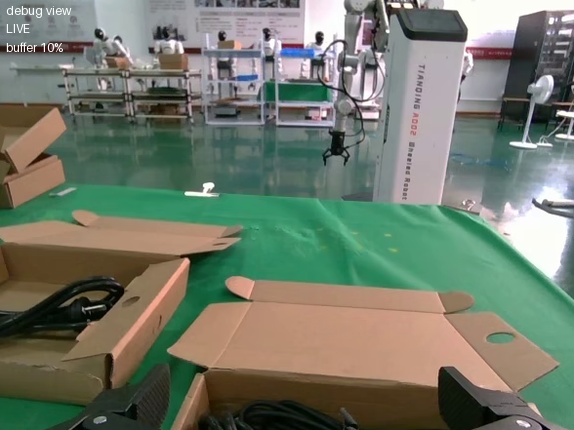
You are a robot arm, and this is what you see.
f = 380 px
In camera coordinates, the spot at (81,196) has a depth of 80.9 centimetres.
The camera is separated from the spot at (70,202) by 77.8 centimetres.
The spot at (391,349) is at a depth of 36.1 centimetres.
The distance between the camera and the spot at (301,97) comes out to 485.1 centimetres.
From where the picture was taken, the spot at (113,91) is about 580.3 centimetres away.
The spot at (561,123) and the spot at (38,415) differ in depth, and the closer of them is the spot at (38,415).
